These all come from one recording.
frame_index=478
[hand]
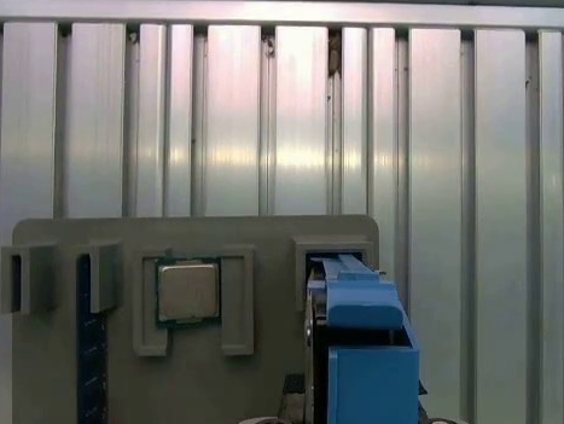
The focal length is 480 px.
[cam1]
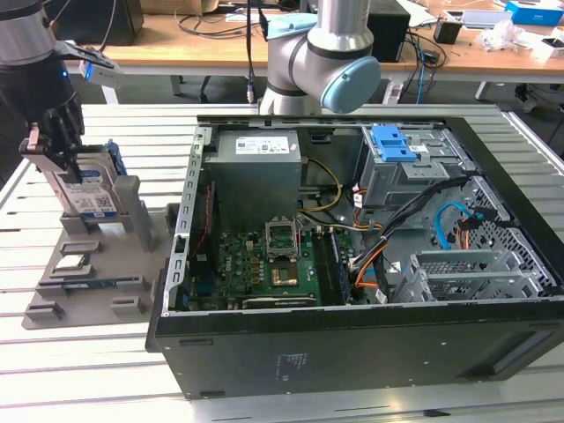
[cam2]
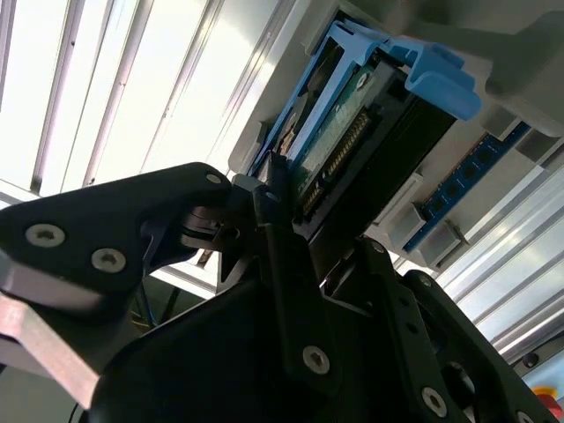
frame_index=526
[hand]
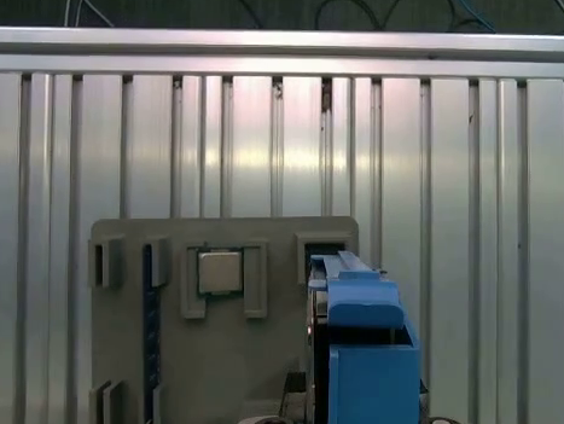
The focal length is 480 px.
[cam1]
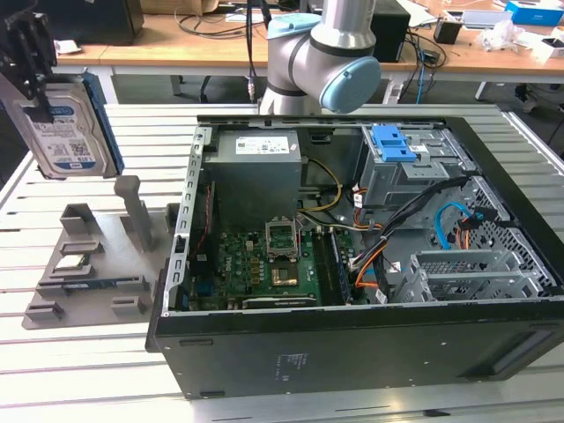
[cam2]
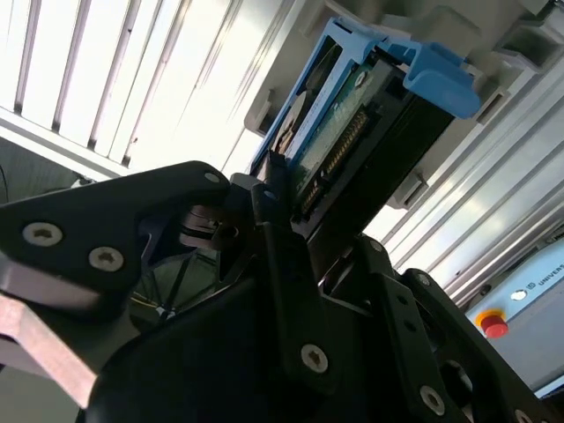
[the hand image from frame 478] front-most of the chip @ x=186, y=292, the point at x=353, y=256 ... the point at x=353, y=256
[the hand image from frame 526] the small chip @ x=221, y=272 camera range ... 36.8cm
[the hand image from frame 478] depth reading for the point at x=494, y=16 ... 27.9cm
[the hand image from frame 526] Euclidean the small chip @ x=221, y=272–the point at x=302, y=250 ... 6.5cm
